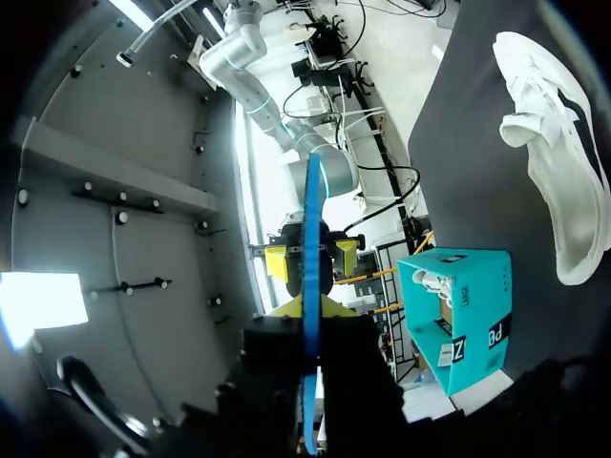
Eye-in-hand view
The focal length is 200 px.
farther object (the point at (239, 240) | the point at (170, 197)):
The point at (239, 240).
farther object (the point at (311, 250) | the point at (192, 204)):
The point at (192, 204).
farther object (the point at (341, 83) | the point at (409, 243)):
The point at (409, 243).
measured depth of the point at (232, 337):
10.0 ft.
3D dist the point at (192, 204) to the point at (239, 240):
3.3 ft.
point-to-point distance the point at (341, 83)–the point at (409, 243):
8.7 ft.
